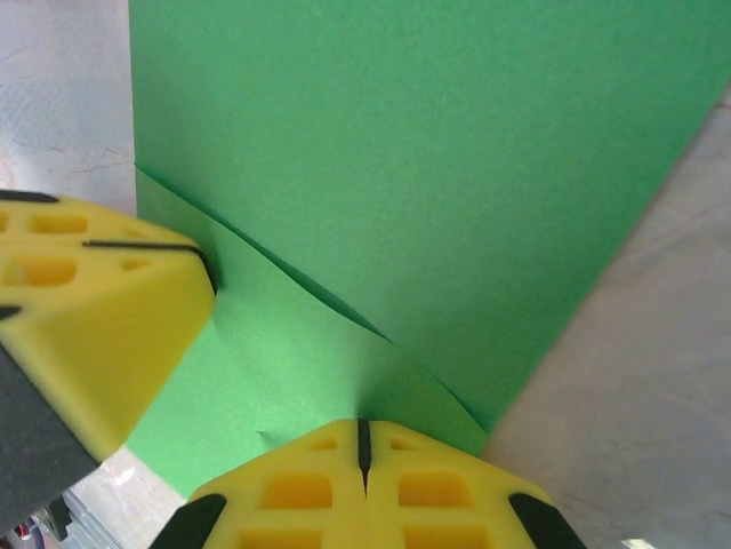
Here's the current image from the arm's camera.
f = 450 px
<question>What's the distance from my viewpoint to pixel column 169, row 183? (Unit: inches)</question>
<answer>4.0 in.</answer>
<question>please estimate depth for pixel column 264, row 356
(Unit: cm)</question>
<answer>10.4 cm.</answer>
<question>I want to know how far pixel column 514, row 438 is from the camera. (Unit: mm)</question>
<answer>73 mm.</answer>
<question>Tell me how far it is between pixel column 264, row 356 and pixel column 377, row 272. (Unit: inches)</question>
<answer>1.6 in.</answer>
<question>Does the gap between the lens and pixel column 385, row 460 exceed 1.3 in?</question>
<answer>Yes.</answer>
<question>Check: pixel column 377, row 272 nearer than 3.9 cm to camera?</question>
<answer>No.</answer>
